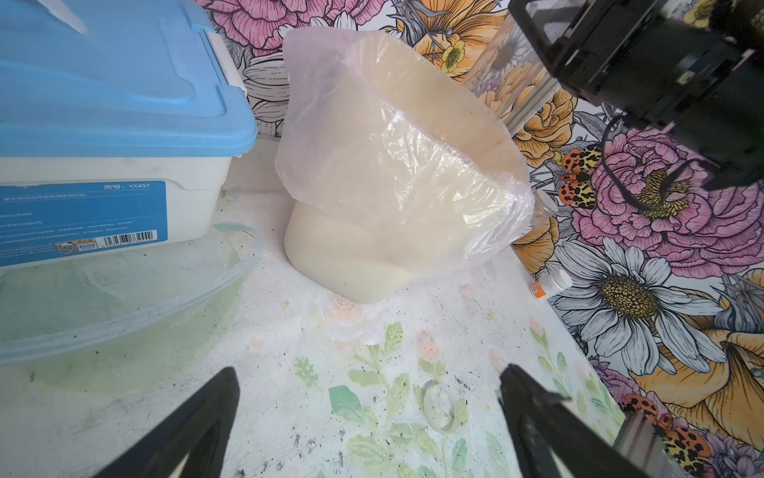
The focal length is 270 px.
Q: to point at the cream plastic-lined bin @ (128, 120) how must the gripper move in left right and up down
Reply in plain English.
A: Translate 17.1 centimeters to the left and 6.8 centimeters up.
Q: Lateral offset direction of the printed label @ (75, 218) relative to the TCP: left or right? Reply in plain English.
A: Easy: left.
